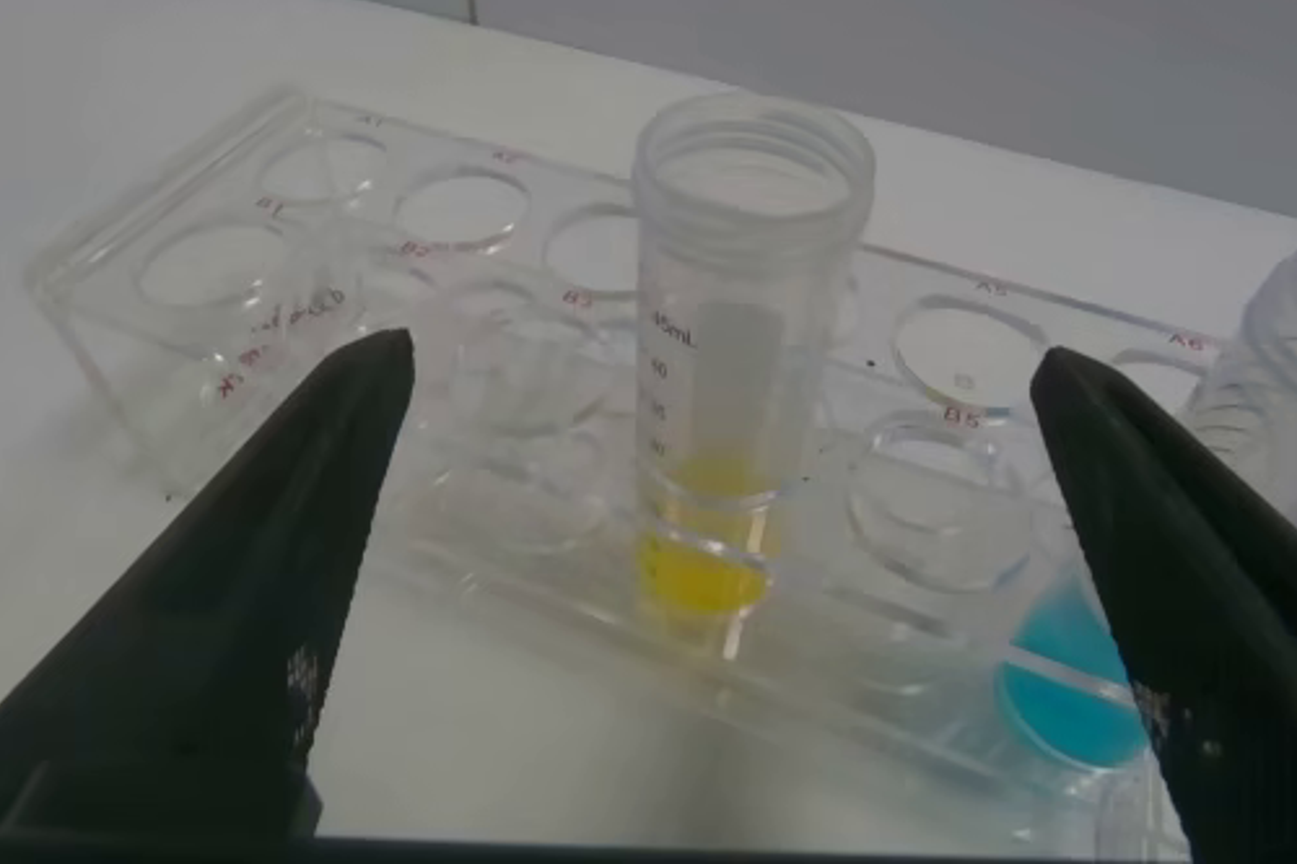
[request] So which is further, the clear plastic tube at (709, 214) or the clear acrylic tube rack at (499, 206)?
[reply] The clear acrylic tube rack.
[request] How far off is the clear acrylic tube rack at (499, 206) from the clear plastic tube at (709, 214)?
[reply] 20.3 cm.
